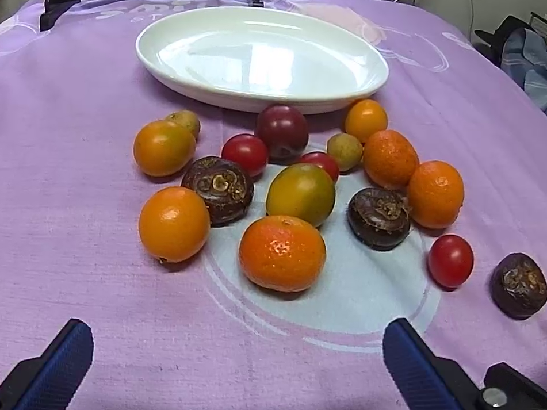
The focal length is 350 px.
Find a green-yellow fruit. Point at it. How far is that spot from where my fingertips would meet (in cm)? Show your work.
Where the fingertips would meet: at (236, 316), depth ~ 13.1 cm
Green-yellow fruit: at (301, 192), depth ~ 18.9 cm
Forward = object depth - fingertip depth = 18.9 - 13.1 = 5.8 cm
Right of the fingertips ~ 3.5 cm
Down from the fingertips ~ -5.2 cm
Distance = sqrt(forward**2 + right**2 + down**2) = sqrt(5.8**2 + 3.5**2 + (-5.2)**2) = 8.5 cm
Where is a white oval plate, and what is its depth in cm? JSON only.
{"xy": [228, 57], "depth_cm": 35.2}
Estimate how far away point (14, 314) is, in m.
0.16
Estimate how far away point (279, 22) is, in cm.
40.3
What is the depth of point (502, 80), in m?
0.43
